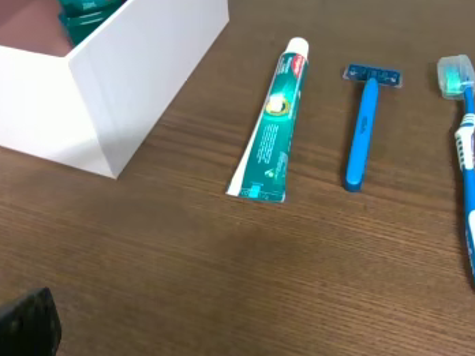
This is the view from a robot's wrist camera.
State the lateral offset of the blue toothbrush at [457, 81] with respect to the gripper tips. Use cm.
In the left-right direction, the blue toothbrush at [457, 81] is displaced from the claw by 13.6 centimetres right.
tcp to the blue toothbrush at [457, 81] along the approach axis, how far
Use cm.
The approach depth from the fingertips to the blue toothbrush at [457, 81] is about 24.5 centimetres.
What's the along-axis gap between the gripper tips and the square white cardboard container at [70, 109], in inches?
Ignoring sideways offset, the square white cardboard container at [70, 109] is ahead of the fingertips along the tool axis by 5.9 inches.
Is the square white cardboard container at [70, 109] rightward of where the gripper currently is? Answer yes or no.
No.
